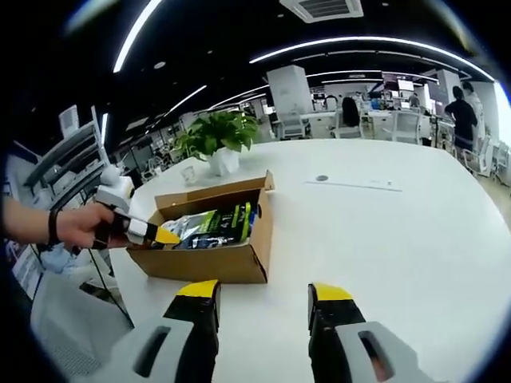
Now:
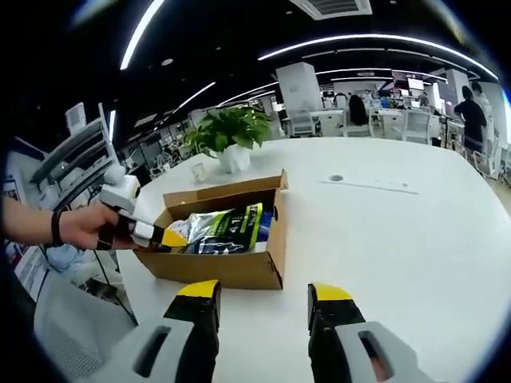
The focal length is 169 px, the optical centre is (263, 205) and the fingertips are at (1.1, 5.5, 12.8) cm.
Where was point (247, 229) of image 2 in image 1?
[237, 224]
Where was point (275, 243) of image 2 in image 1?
[257, 238]
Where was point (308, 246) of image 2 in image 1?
[293, 243]
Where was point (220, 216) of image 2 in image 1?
[210, 215]
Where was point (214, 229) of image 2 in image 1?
[206, 226]
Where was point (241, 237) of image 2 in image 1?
[232, 231]
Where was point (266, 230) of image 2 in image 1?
[250, 226]
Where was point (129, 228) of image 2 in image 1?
[124, 226]
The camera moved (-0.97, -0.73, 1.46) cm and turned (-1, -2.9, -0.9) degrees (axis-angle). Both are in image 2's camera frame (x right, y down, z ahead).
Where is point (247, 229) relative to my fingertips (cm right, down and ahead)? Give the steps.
Same point in image 1: (237, 224)
Lens distortion: small
With the camera's turn undone = (237, 224) rotated by (1, 2.9, 0.9) degrees = (245, 221)
Shift in y = 221 - 229 = -8 px, too small to triangulate
Estimated depth ≈ 26.4 cm
Right of the camera = (x - centre x) * depth / focal length = (247 - 263) * 26.4 / 169 = -2.5 cm
Down from the camera = (y - centre y) * depth / focal length = (229 - 205) * 26.4 / 169 = 3.7 cm
Offset = (right, down, depth) - fingertips = (-2.5, 3.7, 26.4) - (1.1, 5.5, 12.8) = (-3.6, -1.8, 13.6) cm
Between the fingers? no
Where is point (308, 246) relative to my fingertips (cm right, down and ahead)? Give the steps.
Same point in image 1: (293, 243)
Lens distortion: small
With the camera's turn undone = (293, 243) rotated by (1, 2.9, 0.9) degrees = (301, 241)
Shift in x = 301 - 308 = -7 px, too small to triangulate
Estimated depth ≈ 28.5 cm
Right of the camera ≈ 7.8 cm
Down from the camera ≈ 7.1 cm
Offset = (right, down, depth) - fingertips = (7.8, 7.1, 28.5) - (1.1, 5.5, 12.8) = (6.7, 1.6, 15.7) cm
Between the fingers? no
